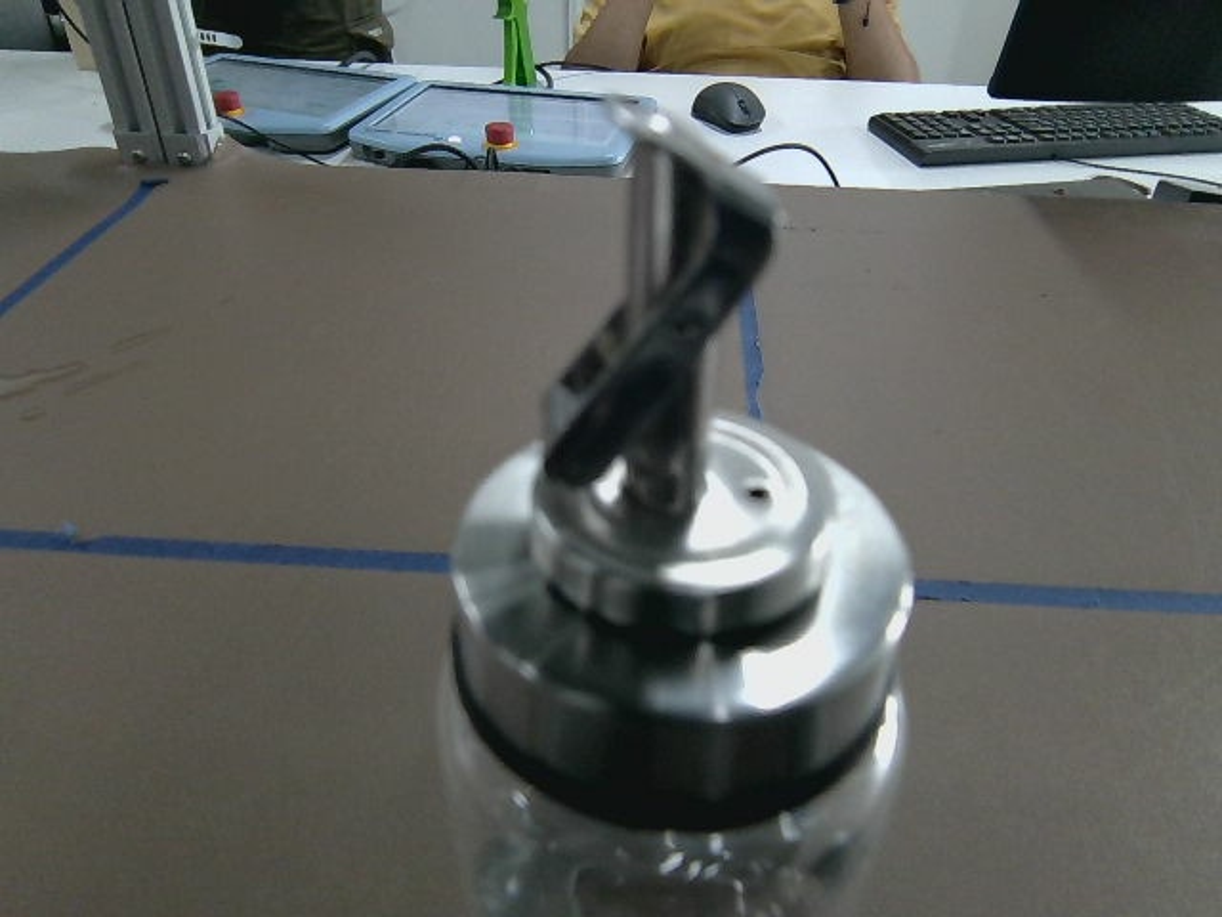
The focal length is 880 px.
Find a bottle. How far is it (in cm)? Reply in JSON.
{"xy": [673, 702], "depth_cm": 13.0}
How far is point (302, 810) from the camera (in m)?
0.25
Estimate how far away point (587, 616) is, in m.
0.14
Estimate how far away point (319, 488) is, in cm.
36.0
